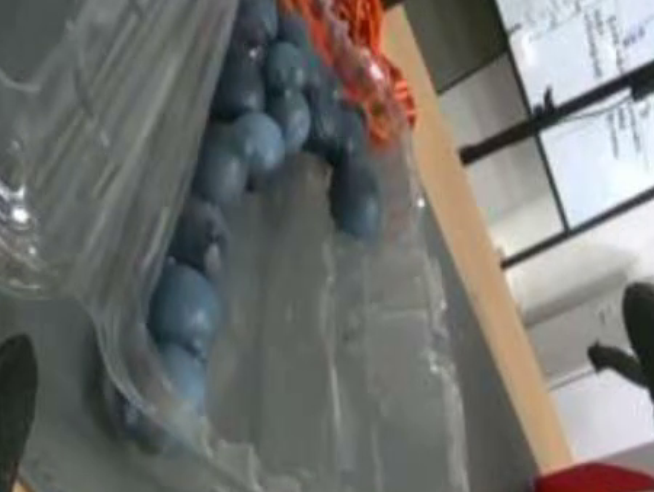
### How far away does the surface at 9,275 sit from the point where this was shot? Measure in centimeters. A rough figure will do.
Approximately 12 cm.

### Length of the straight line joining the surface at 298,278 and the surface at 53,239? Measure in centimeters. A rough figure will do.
Looks like 13 cm.

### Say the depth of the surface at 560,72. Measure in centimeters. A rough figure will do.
That's 260 cm.

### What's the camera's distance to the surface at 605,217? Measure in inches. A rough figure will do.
Its depth is about 114 in.

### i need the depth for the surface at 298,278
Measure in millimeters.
It's 245 mm away.

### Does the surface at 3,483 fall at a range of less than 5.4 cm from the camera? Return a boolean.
false

